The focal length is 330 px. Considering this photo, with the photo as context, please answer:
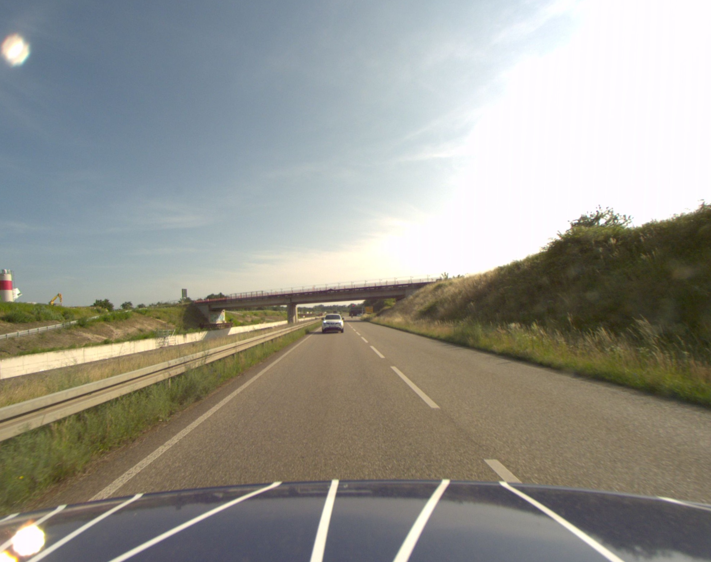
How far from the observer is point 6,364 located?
28121 millimetres

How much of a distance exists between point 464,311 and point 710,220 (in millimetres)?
14993

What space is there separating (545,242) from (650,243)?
7.31 metres

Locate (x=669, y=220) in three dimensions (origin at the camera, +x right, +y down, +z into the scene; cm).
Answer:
(1440, -267, 1642)

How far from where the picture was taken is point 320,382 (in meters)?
7.72

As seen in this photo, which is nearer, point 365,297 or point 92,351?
point 92,351

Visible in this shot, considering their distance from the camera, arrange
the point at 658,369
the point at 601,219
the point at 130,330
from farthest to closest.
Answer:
the point at 130,330 > the point at 601,219 > the point at 658,369

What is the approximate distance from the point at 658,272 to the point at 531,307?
6021mm

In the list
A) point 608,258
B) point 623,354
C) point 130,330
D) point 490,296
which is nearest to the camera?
point 623,354

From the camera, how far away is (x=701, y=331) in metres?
9.25

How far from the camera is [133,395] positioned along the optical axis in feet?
15.1

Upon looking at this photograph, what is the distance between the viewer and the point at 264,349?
39.2ft

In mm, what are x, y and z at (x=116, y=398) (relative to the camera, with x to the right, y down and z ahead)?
(-3452, 1687, 4345)

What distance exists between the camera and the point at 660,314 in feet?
36.9

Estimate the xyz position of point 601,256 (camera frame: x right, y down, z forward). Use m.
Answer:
(12.85, -1.19, 18.31)

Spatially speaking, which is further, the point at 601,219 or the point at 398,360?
the point at 601,219

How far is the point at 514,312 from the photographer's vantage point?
19.6 m

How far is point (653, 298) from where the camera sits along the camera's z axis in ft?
38.0

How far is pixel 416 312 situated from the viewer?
140 feet

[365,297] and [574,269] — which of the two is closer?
[574,269]

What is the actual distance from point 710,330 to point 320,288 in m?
71.5

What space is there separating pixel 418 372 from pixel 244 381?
4.70m

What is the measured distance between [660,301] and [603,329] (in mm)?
1840
